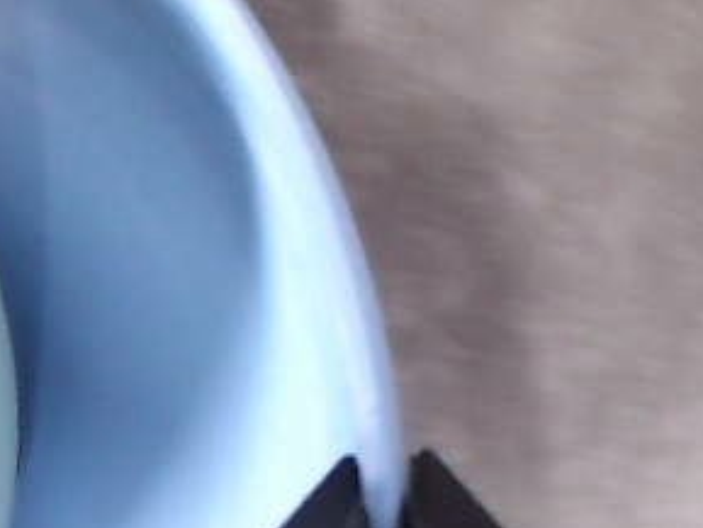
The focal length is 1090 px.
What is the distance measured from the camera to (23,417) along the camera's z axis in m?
0.180

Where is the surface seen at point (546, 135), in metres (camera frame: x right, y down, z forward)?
(0.034, -0.023, 0.192)

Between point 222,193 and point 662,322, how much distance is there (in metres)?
0.076

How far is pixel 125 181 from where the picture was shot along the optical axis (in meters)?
0.168

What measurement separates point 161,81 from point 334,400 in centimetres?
5.4

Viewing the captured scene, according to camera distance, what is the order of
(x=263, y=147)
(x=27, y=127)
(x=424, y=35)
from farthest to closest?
(x=424, y=35) → (x=27, y=127) → (x=263, y=147)

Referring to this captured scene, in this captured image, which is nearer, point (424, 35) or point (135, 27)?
point (135, 27)

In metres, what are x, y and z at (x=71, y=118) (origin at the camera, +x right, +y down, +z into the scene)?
(-0.043, -0.023, 0.171)

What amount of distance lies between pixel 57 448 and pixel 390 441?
81 mm

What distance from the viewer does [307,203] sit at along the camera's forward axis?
0.138 m

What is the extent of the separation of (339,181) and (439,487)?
108 mm

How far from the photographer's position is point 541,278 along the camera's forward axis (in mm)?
190

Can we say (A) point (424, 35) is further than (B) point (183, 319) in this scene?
Yes

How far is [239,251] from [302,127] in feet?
0.083

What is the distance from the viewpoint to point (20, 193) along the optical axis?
17.7cm

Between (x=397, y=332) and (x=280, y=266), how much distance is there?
0.181 ft

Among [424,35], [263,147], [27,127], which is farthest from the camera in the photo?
[424,35]

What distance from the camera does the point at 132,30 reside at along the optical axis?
6.38 inches

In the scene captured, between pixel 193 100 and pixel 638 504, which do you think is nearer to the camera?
pixel 193 100

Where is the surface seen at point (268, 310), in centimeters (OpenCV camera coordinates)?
(-1.2, 0.6, 15.4)

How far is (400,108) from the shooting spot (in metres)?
0.207

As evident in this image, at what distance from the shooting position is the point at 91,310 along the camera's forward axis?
17.2 cm

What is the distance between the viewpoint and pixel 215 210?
0.159 m
